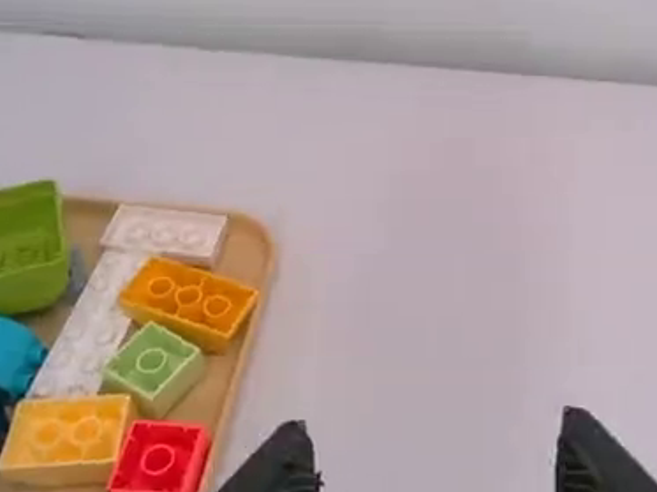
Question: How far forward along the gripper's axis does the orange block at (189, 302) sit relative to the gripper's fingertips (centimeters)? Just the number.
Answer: 23

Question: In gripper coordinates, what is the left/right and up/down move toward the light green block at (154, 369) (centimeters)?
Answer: left: 13, down: 14

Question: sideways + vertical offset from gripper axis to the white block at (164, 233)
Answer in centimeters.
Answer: left: 15, down: 12

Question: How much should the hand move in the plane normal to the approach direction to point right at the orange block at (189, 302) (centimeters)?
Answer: left: 13, down: 13

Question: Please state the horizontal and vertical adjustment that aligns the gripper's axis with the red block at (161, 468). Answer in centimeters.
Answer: left: 12, down: 16

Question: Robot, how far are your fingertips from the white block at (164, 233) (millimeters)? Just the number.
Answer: 338

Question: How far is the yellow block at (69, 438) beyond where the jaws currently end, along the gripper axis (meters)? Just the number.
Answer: 0.15

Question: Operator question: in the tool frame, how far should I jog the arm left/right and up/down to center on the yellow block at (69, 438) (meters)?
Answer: left: 0.16, down: 0.15

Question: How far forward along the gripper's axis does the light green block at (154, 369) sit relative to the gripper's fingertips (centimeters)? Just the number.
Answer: 18

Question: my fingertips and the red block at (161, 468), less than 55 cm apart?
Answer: Yes

